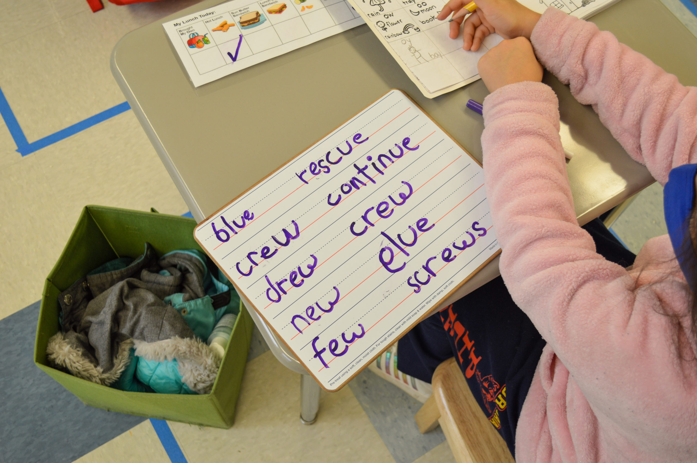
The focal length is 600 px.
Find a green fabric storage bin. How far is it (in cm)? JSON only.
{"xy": [111, 245], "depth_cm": 95.2}
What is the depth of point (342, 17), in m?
0.649
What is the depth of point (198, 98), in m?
0.599
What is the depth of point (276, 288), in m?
0.524
